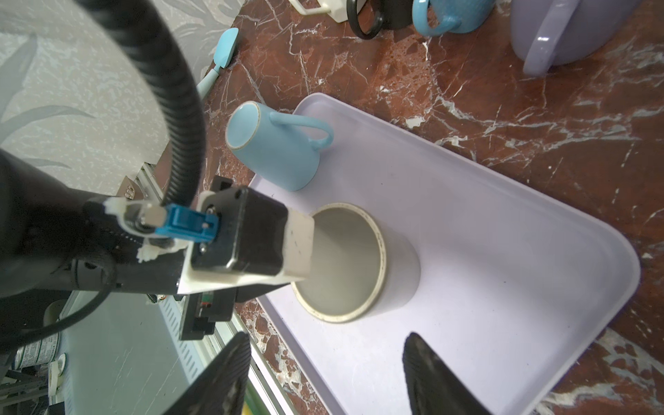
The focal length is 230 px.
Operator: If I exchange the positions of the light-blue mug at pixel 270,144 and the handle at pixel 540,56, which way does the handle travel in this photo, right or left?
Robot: Left
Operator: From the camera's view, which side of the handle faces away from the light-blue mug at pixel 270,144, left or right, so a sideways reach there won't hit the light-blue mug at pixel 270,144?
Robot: Right
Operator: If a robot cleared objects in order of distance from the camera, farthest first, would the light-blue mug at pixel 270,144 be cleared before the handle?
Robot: Yes
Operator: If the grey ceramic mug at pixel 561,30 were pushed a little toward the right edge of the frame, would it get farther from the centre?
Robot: Yes
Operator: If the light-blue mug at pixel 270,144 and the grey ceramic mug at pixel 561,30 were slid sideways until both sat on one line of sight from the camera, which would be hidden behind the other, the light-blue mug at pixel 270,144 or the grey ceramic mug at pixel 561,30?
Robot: The light-blue mug
